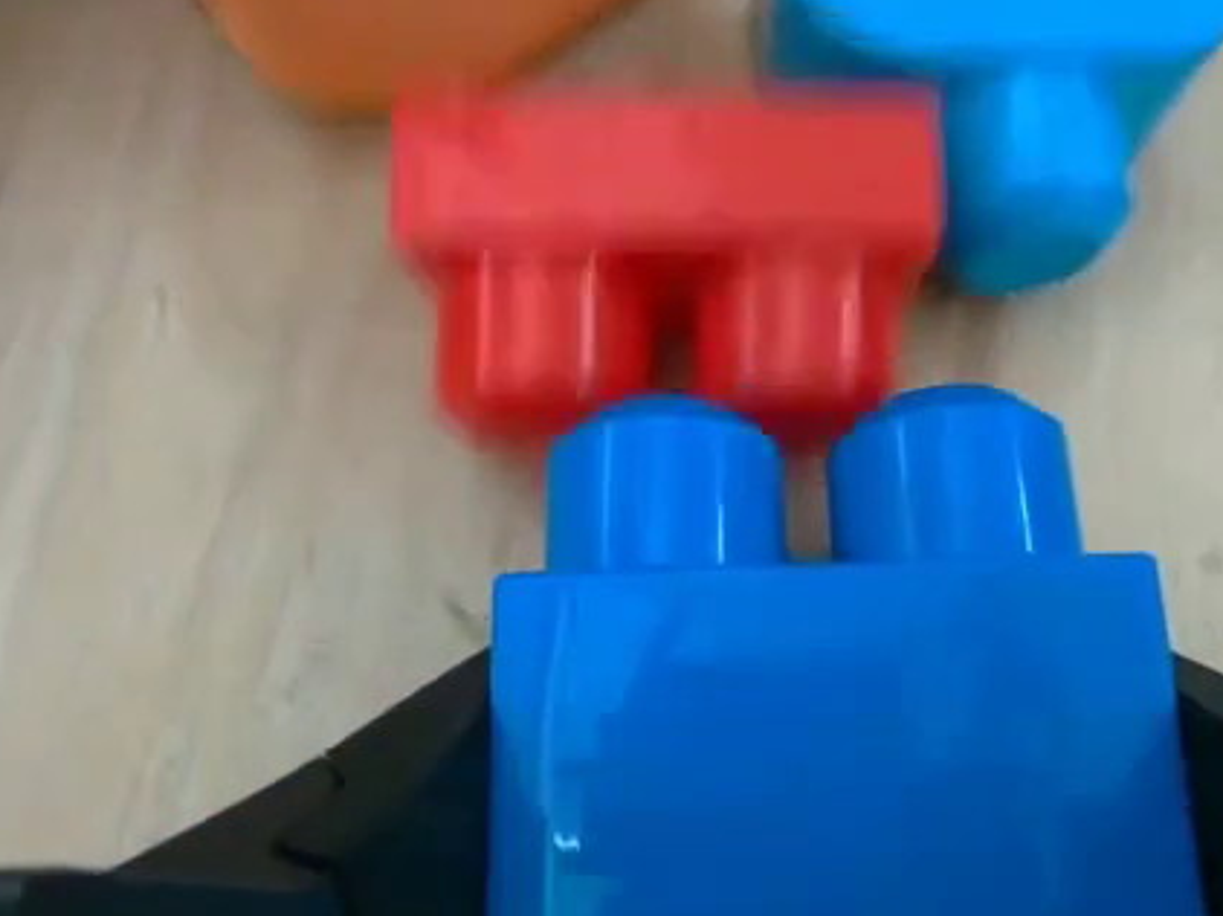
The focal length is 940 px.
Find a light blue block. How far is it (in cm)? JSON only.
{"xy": [1007, 88], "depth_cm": 11.7}
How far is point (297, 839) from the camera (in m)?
0.06
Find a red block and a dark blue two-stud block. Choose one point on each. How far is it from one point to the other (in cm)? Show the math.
Red block: at (656, 247), depth ≈ 11.3 cm
Dark blue two-stud block: at (836, 769), depth ≈ 8.5 cm
Offset in the image plane ≈ 5.8 cm
Depth offset = 11.3 - 8.5 = 2.8 cm
Total distance = √(offset in the image plane² + depth offset²) = √(5.8² + 2.8²) = 6.4 cm
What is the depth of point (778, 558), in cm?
10.1
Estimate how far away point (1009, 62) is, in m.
0.12
